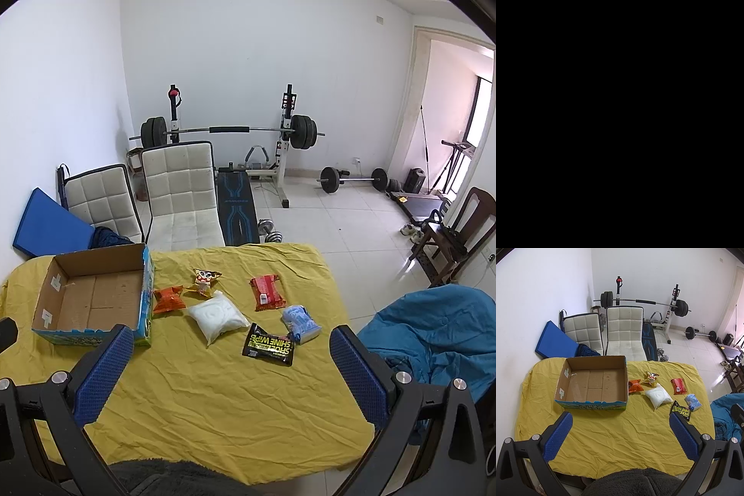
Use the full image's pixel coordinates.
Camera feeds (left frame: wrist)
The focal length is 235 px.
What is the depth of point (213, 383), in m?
0.47
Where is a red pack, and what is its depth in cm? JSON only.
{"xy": [266, 292], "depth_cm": 60.8}
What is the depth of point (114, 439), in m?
0.36
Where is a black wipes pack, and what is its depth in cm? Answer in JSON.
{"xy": [268, 344], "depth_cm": 51.7}
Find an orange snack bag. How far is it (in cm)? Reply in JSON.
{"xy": [167, 300], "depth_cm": 57.2}
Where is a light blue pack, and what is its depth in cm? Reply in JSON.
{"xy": [300, 322], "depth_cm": 53.4}
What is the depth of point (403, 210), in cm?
214.2
